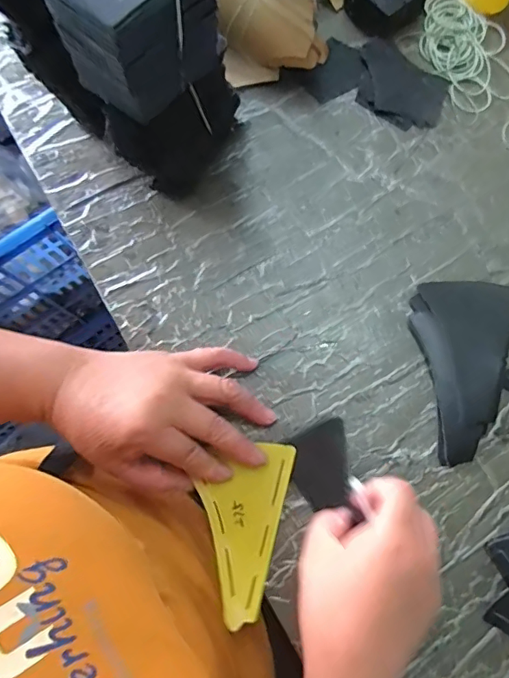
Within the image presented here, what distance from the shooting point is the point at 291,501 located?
384 mm

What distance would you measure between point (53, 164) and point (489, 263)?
0.402 m

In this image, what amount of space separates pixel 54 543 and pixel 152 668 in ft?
0.247

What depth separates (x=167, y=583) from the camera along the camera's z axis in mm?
361

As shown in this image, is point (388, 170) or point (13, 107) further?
point (13, 107)

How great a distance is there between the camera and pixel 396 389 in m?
0.396

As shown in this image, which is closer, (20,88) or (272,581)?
(272,581)

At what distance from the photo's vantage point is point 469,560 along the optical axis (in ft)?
1.167

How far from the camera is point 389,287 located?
41.9 cm

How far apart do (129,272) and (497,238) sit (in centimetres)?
32.7

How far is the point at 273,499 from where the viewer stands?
1.258 feet

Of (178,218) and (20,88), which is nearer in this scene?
(178,218)

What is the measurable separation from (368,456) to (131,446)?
17.4 centimetres

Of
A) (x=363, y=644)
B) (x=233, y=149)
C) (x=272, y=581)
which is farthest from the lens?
(x=233, y=149)

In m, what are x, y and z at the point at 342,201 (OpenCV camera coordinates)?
(0.087, -0.128, 0.445)

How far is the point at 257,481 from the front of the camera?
38.8 centimetres

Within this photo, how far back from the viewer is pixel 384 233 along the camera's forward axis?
0.433 metres

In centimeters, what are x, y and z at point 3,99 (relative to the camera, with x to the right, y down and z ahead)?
(-21.8, -22.1, 49.9)

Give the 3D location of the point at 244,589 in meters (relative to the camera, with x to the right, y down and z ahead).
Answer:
(0.001, 0.179, 0.371)

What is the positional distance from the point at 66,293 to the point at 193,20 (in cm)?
60.7

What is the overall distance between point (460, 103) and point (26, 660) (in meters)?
0.523

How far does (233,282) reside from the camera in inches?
17.25

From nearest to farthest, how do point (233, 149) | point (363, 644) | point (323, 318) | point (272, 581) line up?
point (363, 644)
point (272, 581)
point (323, 318)
point (233, 149)
